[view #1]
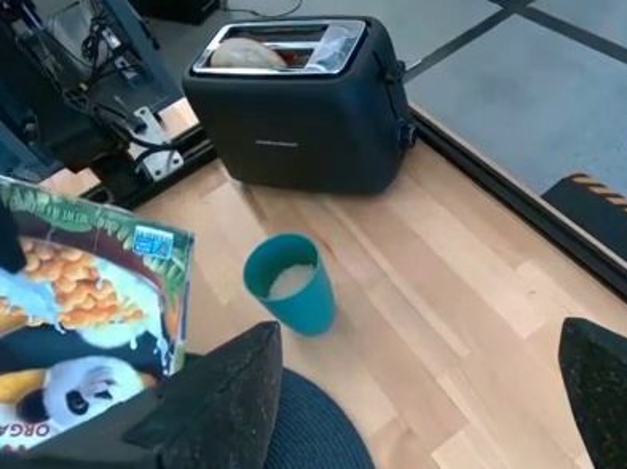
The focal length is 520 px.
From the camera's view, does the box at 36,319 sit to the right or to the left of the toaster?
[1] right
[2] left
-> 2
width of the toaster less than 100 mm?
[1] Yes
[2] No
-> 2
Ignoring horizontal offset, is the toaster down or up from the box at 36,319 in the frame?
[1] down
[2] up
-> 2
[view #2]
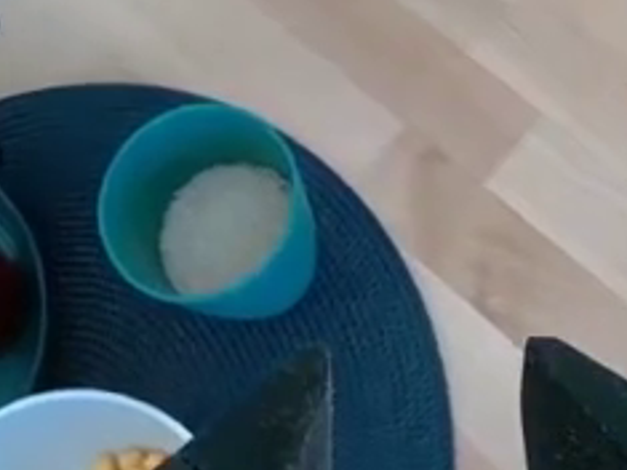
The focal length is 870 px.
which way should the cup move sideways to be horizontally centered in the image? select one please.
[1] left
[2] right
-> 2
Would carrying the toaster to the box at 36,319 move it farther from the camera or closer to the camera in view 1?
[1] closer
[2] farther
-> 1
